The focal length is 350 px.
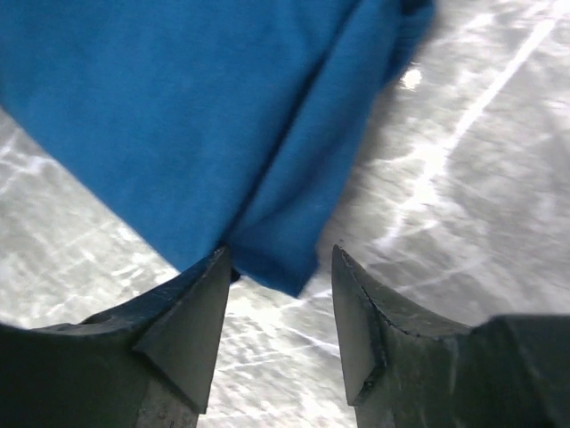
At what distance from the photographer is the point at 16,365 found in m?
0.040

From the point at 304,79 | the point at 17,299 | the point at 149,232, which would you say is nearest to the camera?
the point at 304,79

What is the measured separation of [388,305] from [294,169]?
2.52 inches

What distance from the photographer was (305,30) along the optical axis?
118 mm

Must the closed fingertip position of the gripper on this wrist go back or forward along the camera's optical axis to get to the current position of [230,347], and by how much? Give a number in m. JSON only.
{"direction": "forward", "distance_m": 0.070}

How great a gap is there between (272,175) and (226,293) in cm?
5.2

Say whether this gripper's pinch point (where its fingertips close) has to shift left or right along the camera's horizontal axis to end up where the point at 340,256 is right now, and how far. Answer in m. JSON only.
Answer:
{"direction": "right", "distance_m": 0.023}

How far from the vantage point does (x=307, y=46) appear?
0.386 ft

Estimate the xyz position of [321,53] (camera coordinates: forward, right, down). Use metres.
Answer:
(0.116, 0.010, -0.053)

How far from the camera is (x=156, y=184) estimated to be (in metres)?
0.155

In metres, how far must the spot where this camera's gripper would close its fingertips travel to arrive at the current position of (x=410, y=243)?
0.060

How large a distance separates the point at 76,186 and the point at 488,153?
25.2 centimetres

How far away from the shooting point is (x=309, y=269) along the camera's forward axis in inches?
6.64

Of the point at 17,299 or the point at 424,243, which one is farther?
the point at 17,299

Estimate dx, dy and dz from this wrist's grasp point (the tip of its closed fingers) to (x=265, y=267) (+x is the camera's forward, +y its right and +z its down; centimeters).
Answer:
(1.0, -0.7, 0.6)

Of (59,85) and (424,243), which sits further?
(59,85)

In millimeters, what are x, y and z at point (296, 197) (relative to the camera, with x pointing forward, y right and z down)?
(142, 2, -6)

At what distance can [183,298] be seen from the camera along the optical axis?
0.091 m

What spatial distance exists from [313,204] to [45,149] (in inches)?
6.27

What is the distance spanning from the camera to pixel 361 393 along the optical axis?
8.6 centimetres

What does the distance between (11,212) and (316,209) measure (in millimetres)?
275

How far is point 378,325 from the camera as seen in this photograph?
0.073 m

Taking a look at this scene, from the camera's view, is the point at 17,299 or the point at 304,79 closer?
the point at 304,79

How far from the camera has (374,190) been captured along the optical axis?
161 millimetres

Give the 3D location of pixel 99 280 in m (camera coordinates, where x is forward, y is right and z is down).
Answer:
(0.256, -0.142, 0.050)

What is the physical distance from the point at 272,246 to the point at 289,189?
0.030 m

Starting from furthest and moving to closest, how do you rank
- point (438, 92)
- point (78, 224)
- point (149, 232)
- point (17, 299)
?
1. point (17, 299)
2. point (78, 224)
3. point (149, 232)
4. point (438, 92)
